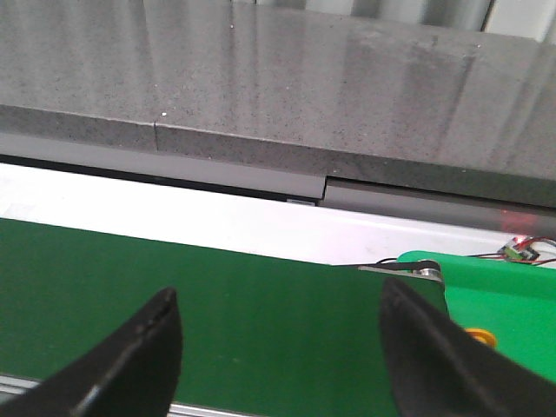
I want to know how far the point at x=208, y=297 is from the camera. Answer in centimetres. 35.7 cm from the camera.
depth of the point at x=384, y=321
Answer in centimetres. About 11.0 cm from the camera.
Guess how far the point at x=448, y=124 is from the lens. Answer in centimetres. Roughly 59.8 cm.
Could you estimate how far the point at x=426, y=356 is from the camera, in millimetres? It's roughly 85 mm from the lens.
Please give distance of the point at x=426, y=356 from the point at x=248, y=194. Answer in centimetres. Straight line: 51.5 cm.
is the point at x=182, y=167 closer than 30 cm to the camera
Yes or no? No.
